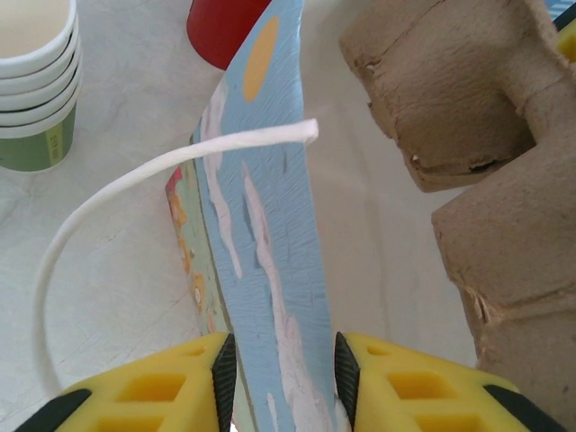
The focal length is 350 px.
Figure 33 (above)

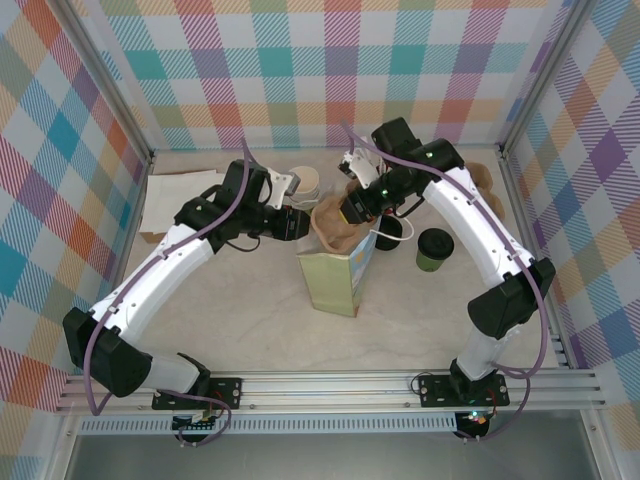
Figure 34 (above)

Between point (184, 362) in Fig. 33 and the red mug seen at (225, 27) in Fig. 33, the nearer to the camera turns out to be point (184, 362) in Fig. 33.
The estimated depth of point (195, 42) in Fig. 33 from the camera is 0.38 m.
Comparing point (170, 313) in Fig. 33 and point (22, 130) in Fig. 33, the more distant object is point (170, 313) in Fig. 33.
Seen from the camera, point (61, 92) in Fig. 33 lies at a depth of 0.20 m.
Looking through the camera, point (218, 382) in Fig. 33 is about 0.07 m away.
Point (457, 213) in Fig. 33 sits 0.10 m from the camera.
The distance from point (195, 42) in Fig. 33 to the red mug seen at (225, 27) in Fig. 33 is 0.05 m.
